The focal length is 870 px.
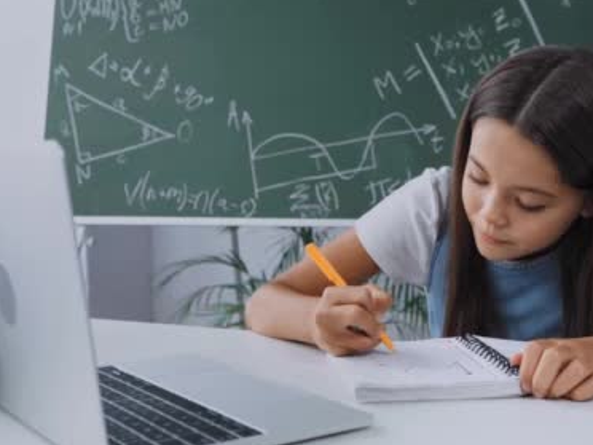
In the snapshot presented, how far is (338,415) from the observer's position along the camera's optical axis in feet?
2.46

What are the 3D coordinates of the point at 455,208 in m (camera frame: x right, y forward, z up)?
(0.24, 1.33, 0.02)

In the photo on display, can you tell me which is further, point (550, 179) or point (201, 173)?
point (201, 173)

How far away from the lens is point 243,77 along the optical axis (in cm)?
226

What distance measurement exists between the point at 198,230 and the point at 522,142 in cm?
193

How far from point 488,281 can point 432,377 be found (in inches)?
22.2

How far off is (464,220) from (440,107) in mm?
802

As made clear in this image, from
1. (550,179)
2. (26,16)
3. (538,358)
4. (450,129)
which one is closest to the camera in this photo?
(538,358)

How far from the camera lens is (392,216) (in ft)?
4.83

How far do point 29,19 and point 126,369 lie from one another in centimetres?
201

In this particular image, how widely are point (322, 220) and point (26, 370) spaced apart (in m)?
1.48

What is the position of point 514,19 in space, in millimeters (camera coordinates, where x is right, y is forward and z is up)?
(512, 2033, 477)

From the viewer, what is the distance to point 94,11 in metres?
2.44

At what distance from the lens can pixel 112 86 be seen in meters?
2.41

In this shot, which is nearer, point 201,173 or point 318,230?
point 201,173

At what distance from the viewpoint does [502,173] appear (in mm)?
1145

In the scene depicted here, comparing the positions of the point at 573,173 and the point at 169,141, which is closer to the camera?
the point at 573,173

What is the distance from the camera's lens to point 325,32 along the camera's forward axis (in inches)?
85.9

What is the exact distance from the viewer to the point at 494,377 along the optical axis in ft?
2.90

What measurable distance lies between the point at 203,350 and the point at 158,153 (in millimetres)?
1304

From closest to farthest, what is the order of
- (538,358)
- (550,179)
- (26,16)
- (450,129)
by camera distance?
(538,358), (550,179), (450,129), (26,16)

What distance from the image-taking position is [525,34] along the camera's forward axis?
203 cm

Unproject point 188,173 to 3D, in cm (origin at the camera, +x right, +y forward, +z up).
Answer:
(-28, 230, 13)
